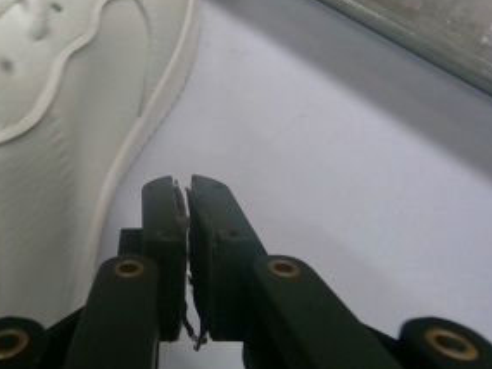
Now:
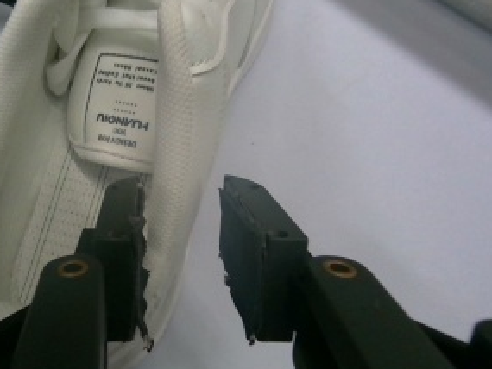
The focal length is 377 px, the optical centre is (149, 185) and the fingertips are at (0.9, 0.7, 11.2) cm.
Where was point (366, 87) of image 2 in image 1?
[303, 130]
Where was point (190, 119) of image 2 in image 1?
out of view
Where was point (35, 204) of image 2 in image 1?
out of view
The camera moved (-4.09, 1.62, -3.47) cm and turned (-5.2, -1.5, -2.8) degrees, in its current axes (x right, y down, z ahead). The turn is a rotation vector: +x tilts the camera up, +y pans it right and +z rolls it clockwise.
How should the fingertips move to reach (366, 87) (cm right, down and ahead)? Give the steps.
Match in image 1: (303, 130)
Lens distortion: small
Without the rotation = (303, 130) rotated by (5.2, 1.5, 2.8) degrees = (321, 102)
Shift in x = 321 - 366 = -45 px
Pixels from centre = 321 - 149 = 172 px
Depth = (focal length * move right - pixels from centre * move ahead) / shift = (377 * (-4.09) - 172 * (-3.47)) / (-45) = (-1541.93 - (-596.84)) / (-45) = -945.09 / (-45) = 21.0 cm
Right of the camera: about 12.2 cm
Down from the camera: about -5.6 cm
From the fingertips = (right, down, depth) - fingertips = (12.2, -5.6, 21.0) - (0.9, 0.7, 11.2) = (11.3, -6.3, 9.8) cm
Between the fingers? no
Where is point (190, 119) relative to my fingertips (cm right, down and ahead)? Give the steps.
Match in image 1: out of view, so can't triangulate
Estimated depth: about 11.4 cm
Right of the camera = (x - centre x) * depth / focal length = (190 - 149) * 11.4 / 377 = 1.2 cm
Down from the camera = (y - centre y) * depth / focal length = (119 - 185) * 11.4 / 377 = -2.0 cm
From the fingertips = (right, down, depth) - fingertips = (1.2, -2.0, 11.4) - (0.9, 0.7, 11.2) = (0.3, -2.7, 0.2) cm
Between the fingers? no
